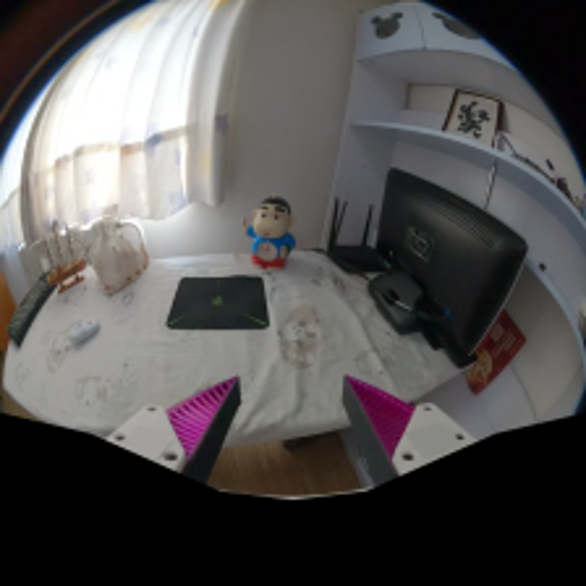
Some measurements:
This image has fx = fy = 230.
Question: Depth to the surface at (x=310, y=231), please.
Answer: about 106.3 cm

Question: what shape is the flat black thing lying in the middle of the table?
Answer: It's roughly rectangular.

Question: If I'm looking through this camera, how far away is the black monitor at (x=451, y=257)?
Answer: about 43.9 cm

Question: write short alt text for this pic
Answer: A fisheye view from a gripper facing a cloth-covered desk with a cartoon figure, a flat black item and a monitor near a curtained window.

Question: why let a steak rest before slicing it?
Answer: Resting helps the meat hold on to its juices, so less runs out when you cut it.

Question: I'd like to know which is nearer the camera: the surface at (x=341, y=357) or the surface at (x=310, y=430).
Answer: the surface at (x=310, y=430)

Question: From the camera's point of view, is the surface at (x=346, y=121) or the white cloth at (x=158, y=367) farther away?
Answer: the surface at (x=346, y=121)

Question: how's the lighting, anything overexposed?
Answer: Bright daylight comes through the window at left, and the curtain there looks washed out.

